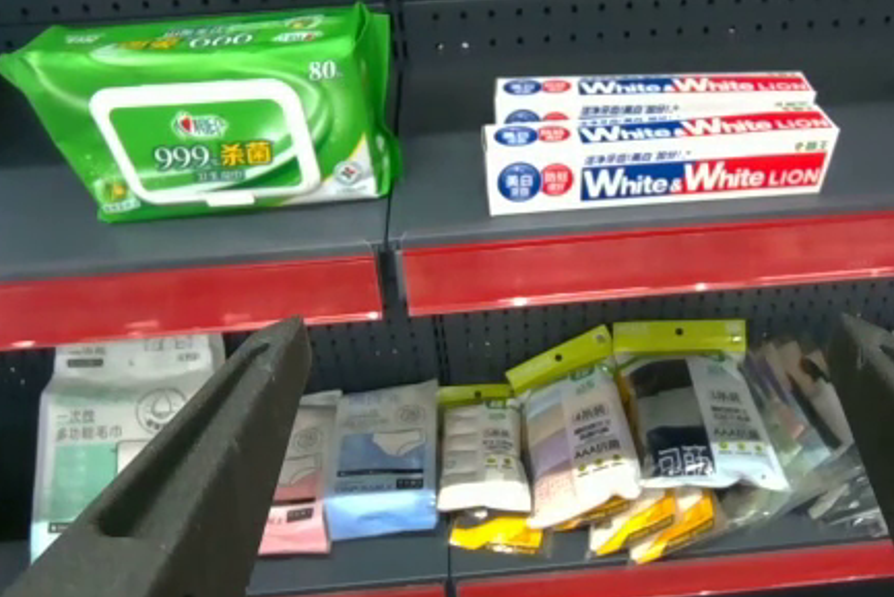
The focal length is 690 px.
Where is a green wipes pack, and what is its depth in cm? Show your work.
Location: (207, 116)
Endpoints: (47, 128), (382, 103)
Size in the image = √((382 - 47)² + (128 - 103)²) = 336 px
Real size ≈ 19.0 cm
Depth = focal length × real size / size in the image = 690 × 19.0 / 336 = 39.0 cm
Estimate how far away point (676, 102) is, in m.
0.436
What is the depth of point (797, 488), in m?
0.708
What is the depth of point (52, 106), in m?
0.380
